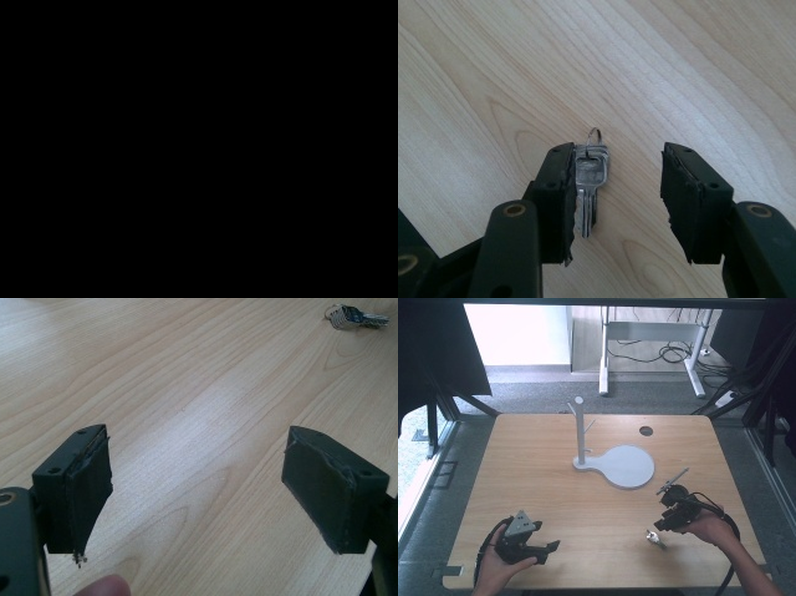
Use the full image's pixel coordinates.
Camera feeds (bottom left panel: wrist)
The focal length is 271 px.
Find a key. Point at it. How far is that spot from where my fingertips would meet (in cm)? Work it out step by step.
Where the fingertips would meet: pixel (192, 435), depth ≈ 10.8 cm
Key: pixel (354, 317), depth ≈ 26.7 cm
Forward = object depth − fingertip depth = 26.7 − 10.8 = 15.9 cm
Right of the fingertips ≈ 17.0 cm
Down from the fingertips ≈ -12.5 cm
Total distance = √(forward² + right² + down²) = √(15.9² + 17.0² + (-12.5)²) = 26.4 cm
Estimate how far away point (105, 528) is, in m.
0.15
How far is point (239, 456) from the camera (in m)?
0.18
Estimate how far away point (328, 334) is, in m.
0.27
